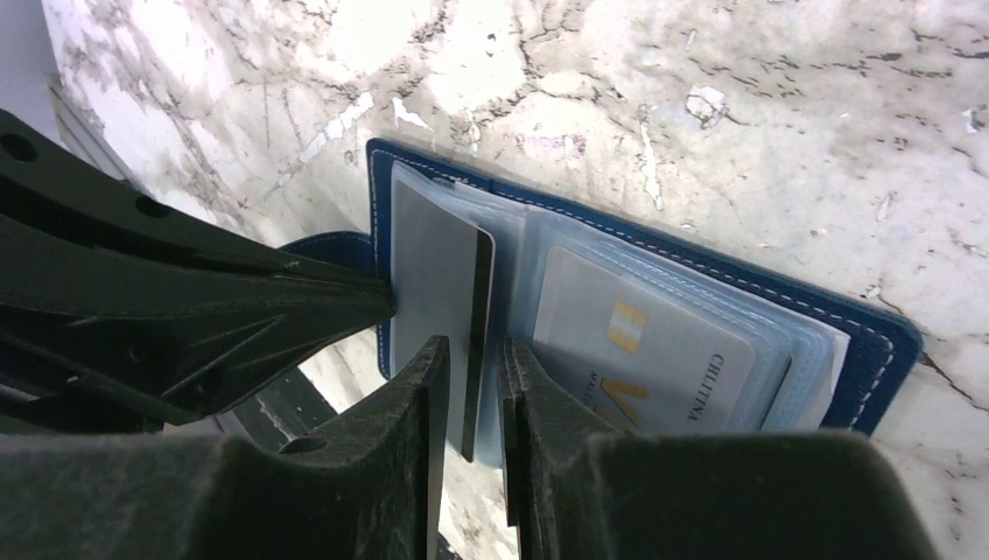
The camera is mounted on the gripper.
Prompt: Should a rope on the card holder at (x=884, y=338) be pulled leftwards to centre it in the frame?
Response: Yes.

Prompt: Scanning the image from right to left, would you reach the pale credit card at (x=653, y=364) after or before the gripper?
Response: Before.

